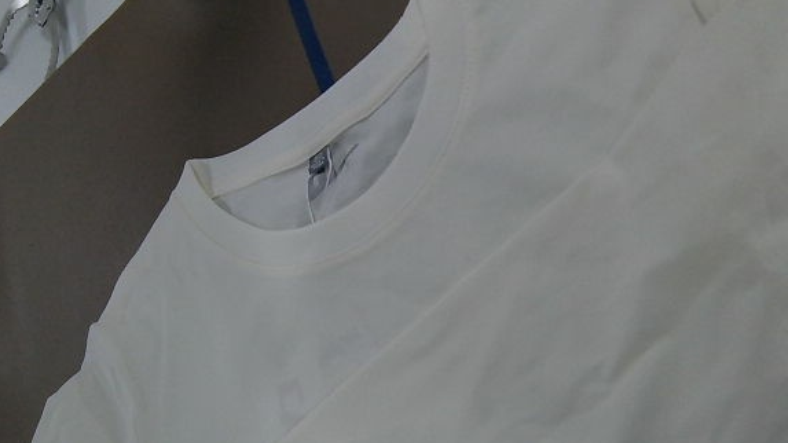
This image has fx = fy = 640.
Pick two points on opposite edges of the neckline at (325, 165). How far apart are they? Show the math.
True size ≈ 17.4 cm
Edge pixels: (220, 246), (467, 56)
Apparent size = √((467 − 220)² + (246 − 56)²) = 312 px
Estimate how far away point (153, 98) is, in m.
0.426
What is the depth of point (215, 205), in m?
0.386
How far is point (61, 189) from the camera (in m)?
0.472
